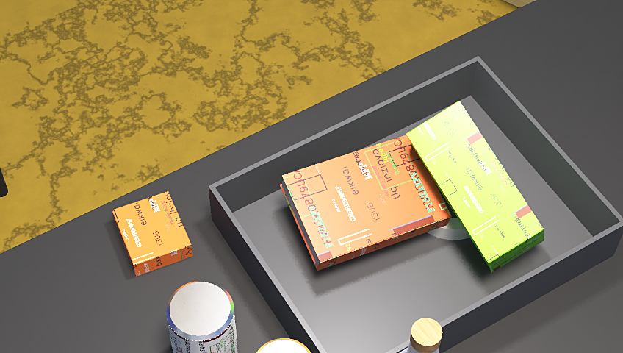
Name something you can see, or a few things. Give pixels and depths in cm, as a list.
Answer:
- book (364, 201): 143.0 cm

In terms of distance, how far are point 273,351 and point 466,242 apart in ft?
1.101

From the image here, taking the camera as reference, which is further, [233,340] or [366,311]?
[366,311]

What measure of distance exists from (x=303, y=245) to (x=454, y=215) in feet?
0.641

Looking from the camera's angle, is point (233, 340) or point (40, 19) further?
point (40, 19)

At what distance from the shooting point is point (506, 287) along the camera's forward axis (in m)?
1.358

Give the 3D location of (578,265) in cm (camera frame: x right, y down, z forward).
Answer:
(31.9, 10.6, 142.5)

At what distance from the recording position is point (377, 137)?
1.556 metres

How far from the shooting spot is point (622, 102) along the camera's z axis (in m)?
1.608

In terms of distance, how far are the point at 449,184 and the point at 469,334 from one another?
177 millimetres

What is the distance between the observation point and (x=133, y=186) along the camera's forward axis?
253.5cm

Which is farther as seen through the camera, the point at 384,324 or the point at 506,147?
the point at 506,147

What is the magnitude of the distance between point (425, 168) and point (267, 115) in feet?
3.996

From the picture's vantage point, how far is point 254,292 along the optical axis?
143.5 cm

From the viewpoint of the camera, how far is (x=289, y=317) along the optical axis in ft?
4.469

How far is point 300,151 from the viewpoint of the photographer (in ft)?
4.841

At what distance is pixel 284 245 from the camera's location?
1.469 m

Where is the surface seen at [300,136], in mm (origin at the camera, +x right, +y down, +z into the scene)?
(-15, -53, 1568)
